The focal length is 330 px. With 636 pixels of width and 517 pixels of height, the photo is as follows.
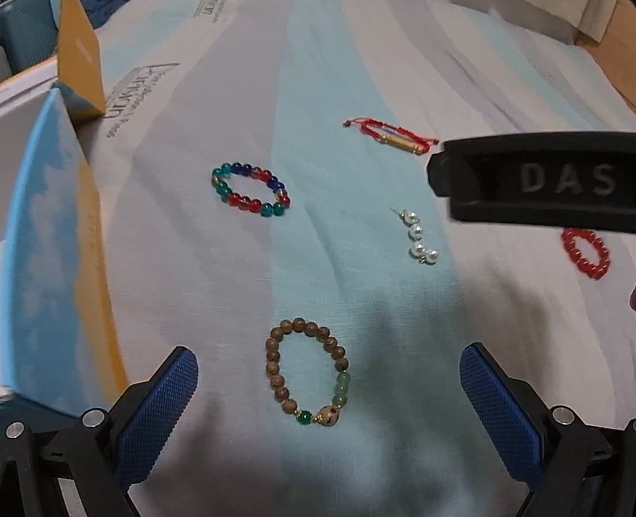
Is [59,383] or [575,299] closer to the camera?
[59,383]

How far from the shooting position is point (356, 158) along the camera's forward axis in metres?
0.308

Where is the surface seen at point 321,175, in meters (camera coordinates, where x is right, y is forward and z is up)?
(0.003, 0.290, 0.075)

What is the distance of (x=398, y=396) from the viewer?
0.186 m

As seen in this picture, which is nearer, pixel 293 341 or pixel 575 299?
pixel 293 341

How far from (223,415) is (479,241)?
24.3 centimetres

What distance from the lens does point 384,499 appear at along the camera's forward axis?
0.149m

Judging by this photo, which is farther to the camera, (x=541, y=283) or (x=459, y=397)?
(x=541, y=283)

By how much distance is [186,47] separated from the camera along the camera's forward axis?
523 mm

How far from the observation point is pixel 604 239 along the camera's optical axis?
28.8 centimetres

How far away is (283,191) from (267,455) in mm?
199

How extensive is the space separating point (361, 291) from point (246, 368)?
0.094 meters

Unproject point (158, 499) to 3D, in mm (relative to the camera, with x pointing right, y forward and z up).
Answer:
(-95, 136, -141)

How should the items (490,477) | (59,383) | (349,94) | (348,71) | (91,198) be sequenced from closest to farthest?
1. (59,383)
2. (490,477)
3. (91,198)
4. (349,94)
5. (348,71)

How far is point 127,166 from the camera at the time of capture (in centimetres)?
28.1

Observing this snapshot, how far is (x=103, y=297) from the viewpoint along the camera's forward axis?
0.194m

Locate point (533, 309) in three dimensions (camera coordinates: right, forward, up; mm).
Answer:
(179, 228, -42)

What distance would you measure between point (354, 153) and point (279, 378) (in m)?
0.226

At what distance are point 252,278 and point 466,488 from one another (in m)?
0.202

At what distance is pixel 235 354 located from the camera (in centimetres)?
19.2

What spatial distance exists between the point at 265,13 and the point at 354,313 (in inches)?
33.01

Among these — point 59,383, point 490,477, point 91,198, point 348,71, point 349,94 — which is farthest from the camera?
point 348,71

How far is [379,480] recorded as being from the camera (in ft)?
0.512
